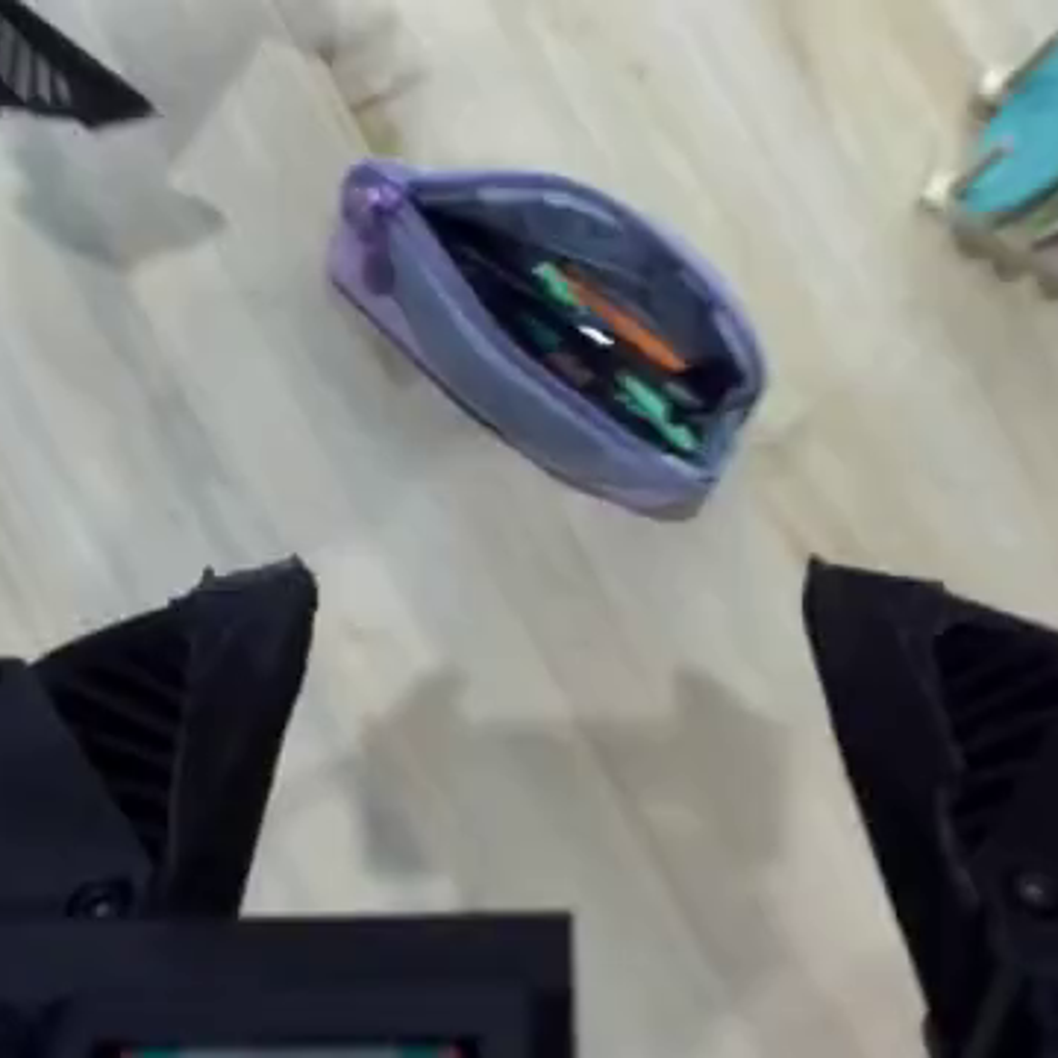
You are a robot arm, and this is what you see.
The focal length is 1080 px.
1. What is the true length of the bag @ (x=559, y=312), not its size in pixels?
Approx. 21.4cm.
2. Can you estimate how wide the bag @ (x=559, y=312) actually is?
Approx. 11.1cm.
